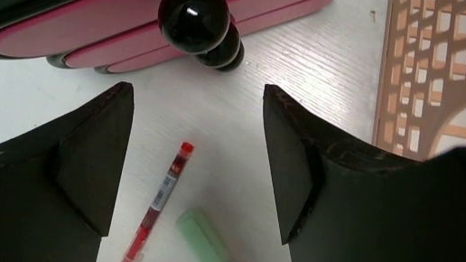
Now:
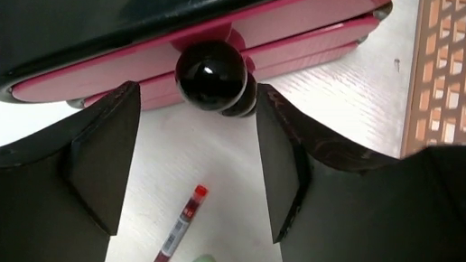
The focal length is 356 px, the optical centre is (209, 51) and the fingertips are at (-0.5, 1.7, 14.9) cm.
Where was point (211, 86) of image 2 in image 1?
[195, 28]
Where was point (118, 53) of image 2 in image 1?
out of view
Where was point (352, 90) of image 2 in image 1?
[330, 42]
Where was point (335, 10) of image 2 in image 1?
out of view
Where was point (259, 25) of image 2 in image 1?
out of view
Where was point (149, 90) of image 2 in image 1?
[131, 45]
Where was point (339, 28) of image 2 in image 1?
out of view
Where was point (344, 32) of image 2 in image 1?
out of view
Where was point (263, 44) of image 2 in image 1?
out of view
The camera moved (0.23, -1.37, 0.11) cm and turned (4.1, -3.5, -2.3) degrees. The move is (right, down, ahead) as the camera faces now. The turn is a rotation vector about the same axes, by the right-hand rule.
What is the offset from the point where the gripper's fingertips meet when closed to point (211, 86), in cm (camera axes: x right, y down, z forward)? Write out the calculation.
In image 1: (195, 28)
Lens distortion: small
With the camera's turn undone = (195, 28) rotated by (-4.1, 3.5, 2.3) degrees = (217, 53)
Shift in y = 53 − 86 = -33 px
Pixels from centre = 53 − 51 = 2 px
Depth = (focal length × move down − pixels from centre × move ahead) / shift = (356 × (-1.37) − 2 × 0.11) / (-33) = (-487.72 − 0.22) / (-33) = -487.94 / (-33) = 14.8 cm
Right of the camera = (x − centre x) × depth / focal length = (211 − 209) × 14.8 / 356 = 0.1 cm
Down from the camera = (y − centre y) × depth / focal length = (86 − 51) × 14.8 / 356 = 1.5 cm
From the fingertips = (right, down, depth) − fingertips = (0.1, 1.5, 14.8) − (-0.5, 1.7, 14.9) = (0.6, -0.2, -0.1) cm
Would closing now pinch that exact spot? yes
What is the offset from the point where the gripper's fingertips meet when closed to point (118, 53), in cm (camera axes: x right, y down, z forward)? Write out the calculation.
In image 1: out of view, so can't triangulate
Depth ≈ 13.6 cm
Right of the camera = (x − centre x) × depth / focal length = (118 − 209) × 13.6 / 356 = -3.5 cm
Down from the camera = (y − centre y) × depth / focal length = (53 − 51) × 13.6 / 356 = 0.1 cm
From the fingertips = (right, down, depth) − fingertips = (-3.5, 0.1, 13.6) − (-0.5, 1.7, 14.9) = (-3.0, -1.6, -1.3) cm
Would closing now pinch that exact spot? no
